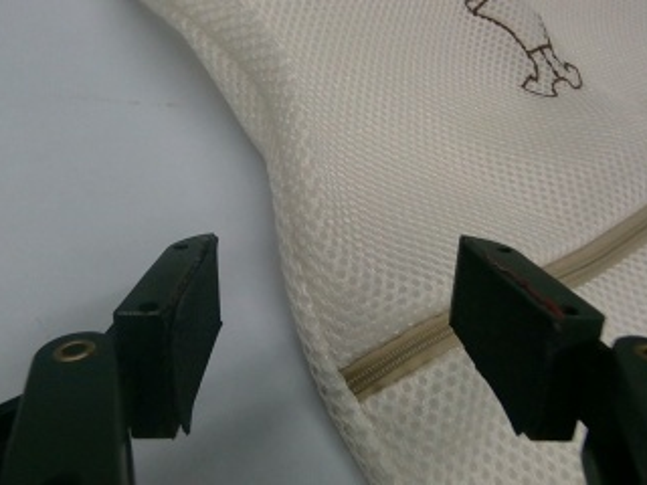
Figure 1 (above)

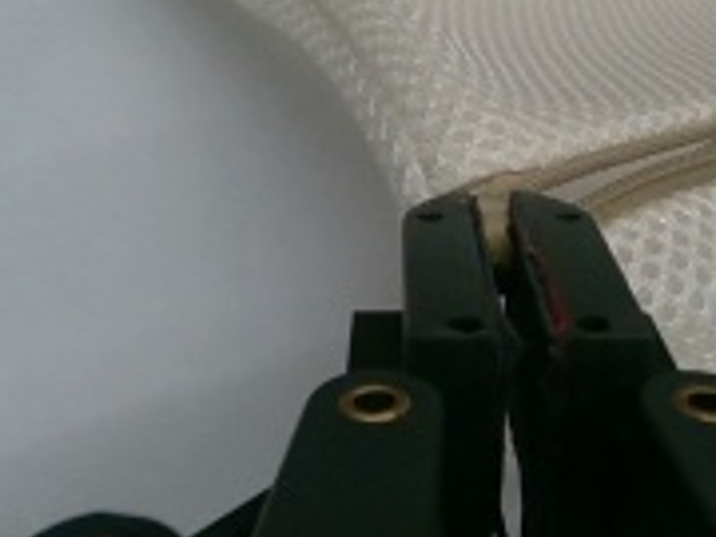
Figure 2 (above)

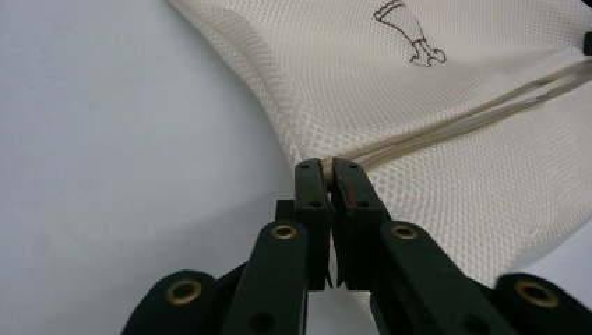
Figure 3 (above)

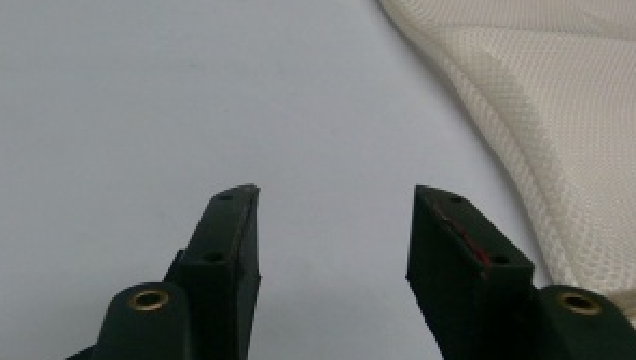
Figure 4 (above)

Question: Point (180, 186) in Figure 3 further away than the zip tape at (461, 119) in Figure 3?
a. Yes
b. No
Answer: b.

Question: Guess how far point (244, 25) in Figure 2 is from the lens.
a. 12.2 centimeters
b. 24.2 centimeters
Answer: b.

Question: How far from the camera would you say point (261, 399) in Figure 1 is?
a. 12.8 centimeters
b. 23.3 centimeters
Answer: a.

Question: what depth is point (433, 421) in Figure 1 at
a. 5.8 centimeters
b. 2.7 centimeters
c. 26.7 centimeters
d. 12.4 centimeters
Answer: d.

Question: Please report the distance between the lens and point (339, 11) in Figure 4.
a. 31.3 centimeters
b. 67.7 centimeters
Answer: a.

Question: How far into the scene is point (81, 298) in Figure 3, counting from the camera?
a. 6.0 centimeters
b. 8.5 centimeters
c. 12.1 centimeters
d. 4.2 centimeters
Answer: c.

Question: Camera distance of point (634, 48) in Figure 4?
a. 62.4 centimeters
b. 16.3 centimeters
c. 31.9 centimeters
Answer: c.

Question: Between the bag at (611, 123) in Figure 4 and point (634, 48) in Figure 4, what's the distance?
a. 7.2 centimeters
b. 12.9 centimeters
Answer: a.

